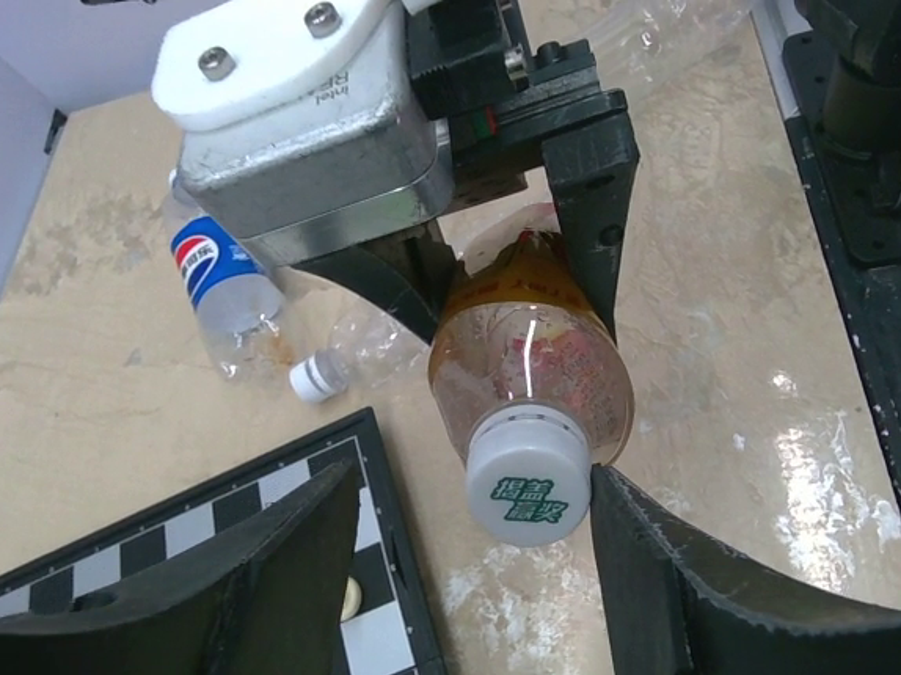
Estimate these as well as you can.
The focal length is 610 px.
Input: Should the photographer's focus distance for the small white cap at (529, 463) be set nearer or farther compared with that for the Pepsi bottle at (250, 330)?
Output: nearer
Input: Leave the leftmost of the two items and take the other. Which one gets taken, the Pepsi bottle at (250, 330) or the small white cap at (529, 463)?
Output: the small white cap
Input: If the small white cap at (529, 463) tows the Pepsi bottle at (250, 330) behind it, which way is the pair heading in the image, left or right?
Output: right
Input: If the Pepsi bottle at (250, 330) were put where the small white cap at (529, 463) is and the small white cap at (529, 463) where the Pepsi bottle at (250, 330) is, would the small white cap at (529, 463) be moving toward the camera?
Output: no
